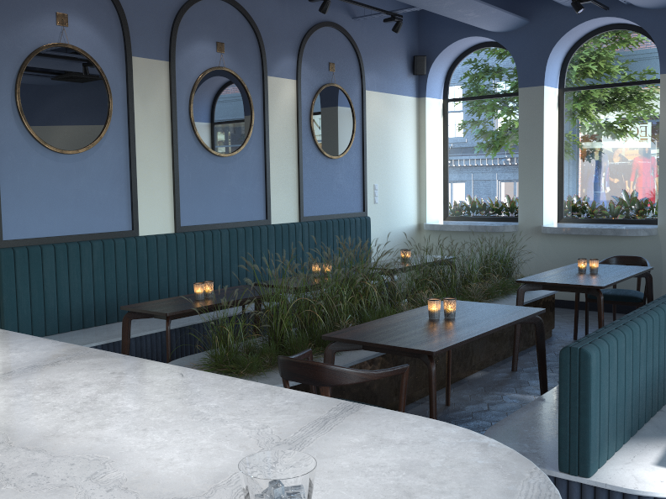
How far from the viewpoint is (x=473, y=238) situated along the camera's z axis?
976 centimetres

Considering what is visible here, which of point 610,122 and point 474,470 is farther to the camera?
point 610,122

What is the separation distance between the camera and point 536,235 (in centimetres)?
925

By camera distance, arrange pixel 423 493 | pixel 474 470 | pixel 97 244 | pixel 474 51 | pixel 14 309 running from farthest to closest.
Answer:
1. pixel 474 51
2. pixel 97 244
3. pixel 14 309
4. pixel 474 470
5. pixel 423 493

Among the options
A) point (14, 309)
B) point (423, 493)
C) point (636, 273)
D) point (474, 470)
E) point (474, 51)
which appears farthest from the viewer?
point (474, 51)

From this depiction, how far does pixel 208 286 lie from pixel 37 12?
2.45 m

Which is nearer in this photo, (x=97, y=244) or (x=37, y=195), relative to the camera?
(x=37, y=195)

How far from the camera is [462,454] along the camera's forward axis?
1357 mm

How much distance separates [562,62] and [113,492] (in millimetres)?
9180

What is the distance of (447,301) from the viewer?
4.49m

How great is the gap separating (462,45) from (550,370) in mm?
5214

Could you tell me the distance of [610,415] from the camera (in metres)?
3.04

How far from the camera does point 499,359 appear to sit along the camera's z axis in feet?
21.4

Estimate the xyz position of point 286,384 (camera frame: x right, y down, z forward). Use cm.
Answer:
(-22, 63, 348)

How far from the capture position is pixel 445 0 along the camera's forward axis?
7.62 meters

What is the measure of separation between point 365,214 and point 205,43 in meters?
3.10

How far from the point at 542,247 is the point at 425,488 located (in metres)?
8.38

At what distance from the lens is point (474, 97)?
10095mm

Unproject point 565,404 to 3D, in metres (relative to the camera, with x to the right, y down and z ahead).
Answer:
(0.89, 0.59, 2.89)

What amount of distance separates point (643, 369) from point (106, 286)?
4193mm

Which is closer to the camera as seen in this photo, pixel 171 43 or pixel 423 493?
pixel 423 493

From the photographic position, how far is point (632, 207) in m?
9.03

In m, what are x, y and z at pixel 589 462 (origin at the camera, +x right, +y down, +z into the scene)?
(0.97, 0.80, 2.86)
